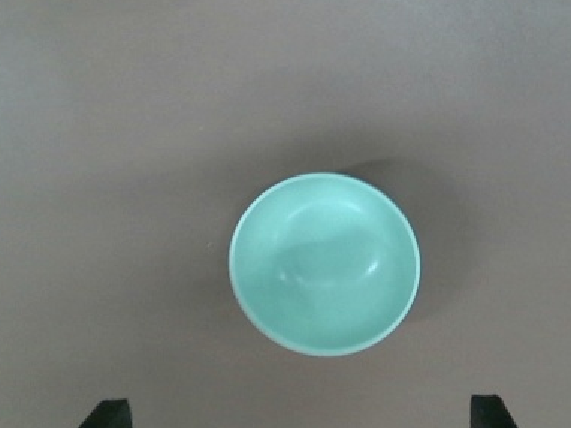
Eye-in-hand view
Operator: Measure the width of the green bowl from the image. Use metres. Format: JSON
Robot: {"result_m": 0.137}
Operator: Work out how far the green bowl is from the camera's viewpoint. Use metres. Format: JSON
Robot: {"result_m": 0.451}
